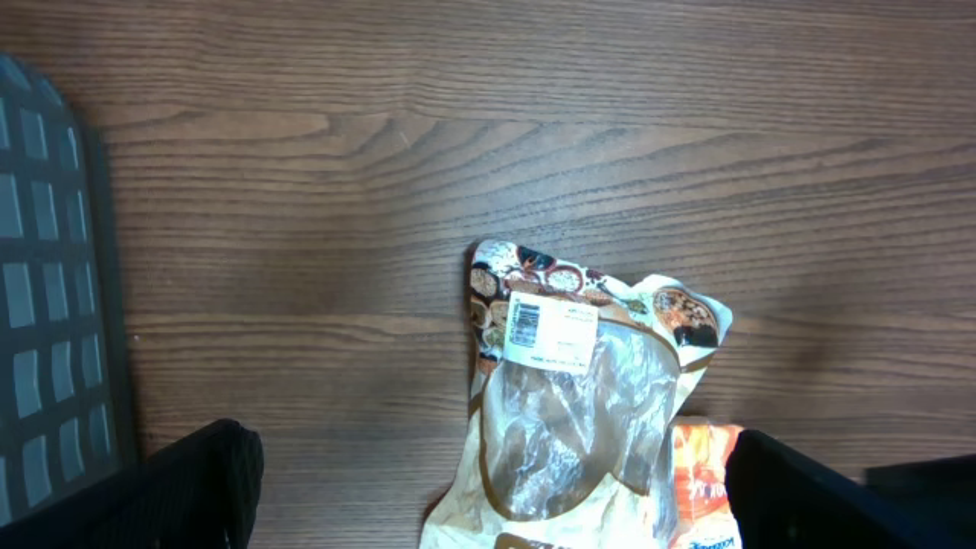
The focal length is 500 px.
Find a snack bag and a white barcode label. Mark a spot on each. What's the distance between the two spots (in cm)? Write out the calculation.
Snack bag: pixel (598, 345), depth ≈ 27.2 cm
White barcode label: pixel (551, 330), depth ≈ 27.1 cm
Difference across the image ≈ 2.7 cm
Depth difference = 27.2 - 27.1 = 0.1 cm
Distance = √(difference across the image² + depth difference²) = √(2.7² + 0.1²) = 2.7 cm
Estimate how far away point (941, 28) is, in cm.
33.8
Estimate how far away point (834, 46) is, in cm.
33.0
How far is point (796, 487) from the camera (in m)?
0.076
